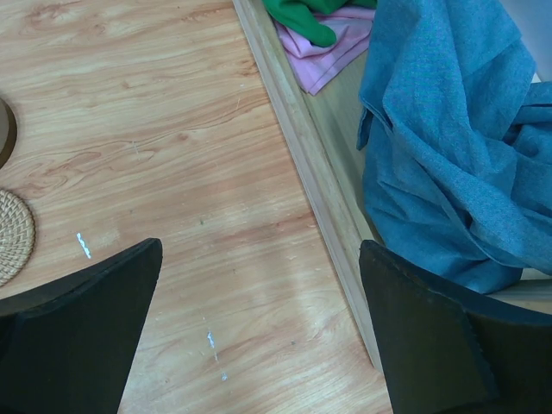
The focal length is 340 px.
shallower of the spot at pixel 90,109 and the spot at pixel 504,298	spot at pixel 504,298
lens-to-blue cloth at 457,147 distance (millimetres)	208
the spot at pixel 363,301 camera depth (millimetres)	277
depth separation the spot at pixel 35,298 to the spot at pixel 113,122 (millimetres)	250
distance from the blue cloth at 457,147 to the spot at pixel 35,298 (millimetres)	222
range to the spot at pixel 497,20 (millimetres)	271
